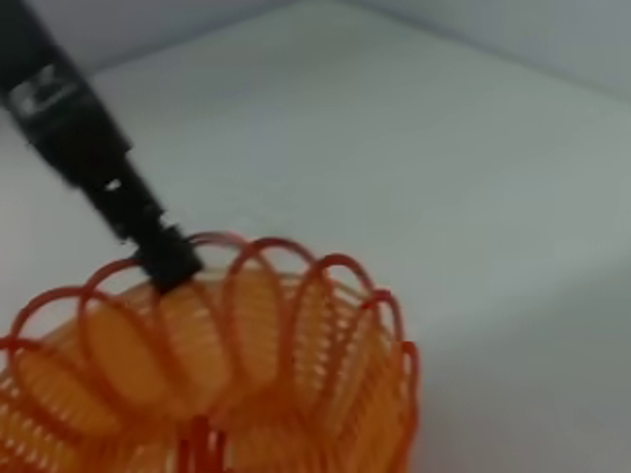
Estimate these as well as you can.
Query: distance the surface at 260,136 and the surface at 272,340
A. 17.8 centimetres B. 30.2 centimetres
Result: B.
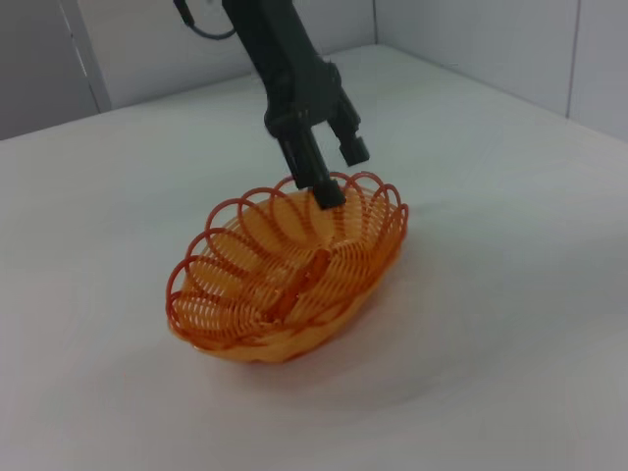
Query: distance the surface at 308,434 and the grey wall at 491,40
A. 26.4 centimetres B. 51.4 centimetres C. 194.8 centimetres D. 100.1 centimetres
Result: B.
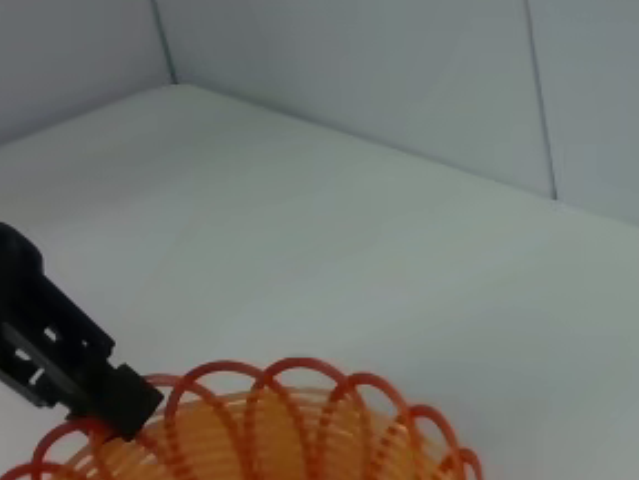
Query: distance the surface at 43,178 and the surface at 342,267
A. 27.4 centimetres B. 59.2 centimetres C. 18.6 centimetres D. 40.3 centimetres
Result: A.
